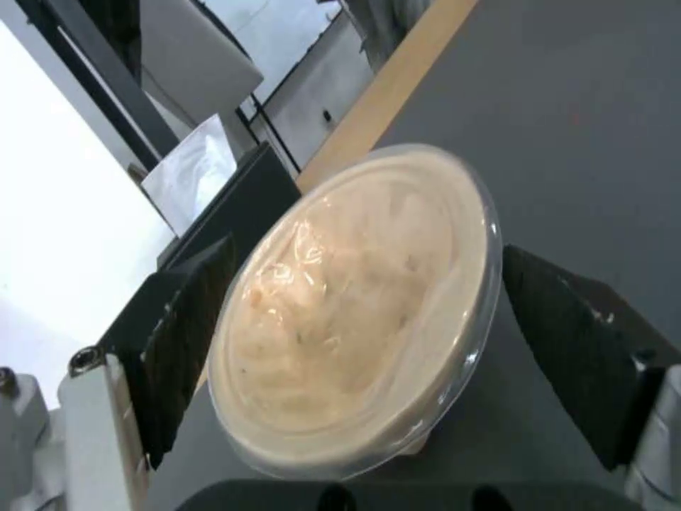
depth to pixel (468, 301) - 4.5 inches.
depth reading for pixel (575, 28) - 12.3 inches.
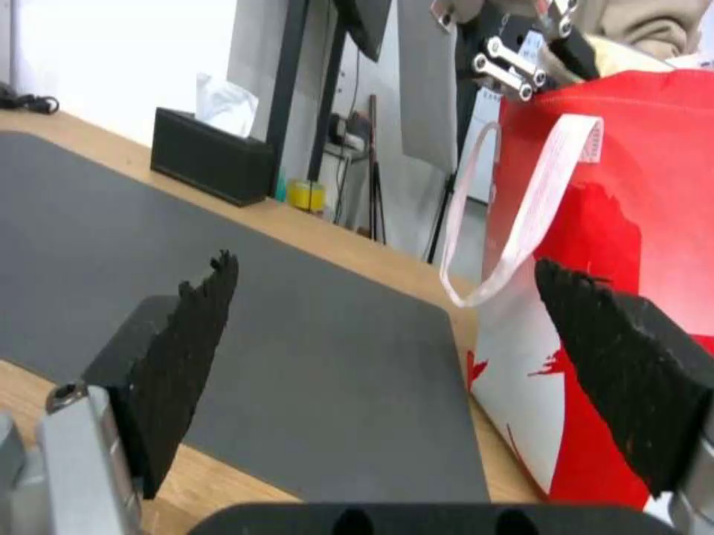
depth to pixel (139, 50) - 33.5 inches.
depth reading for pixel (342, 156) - 91.7 inches.
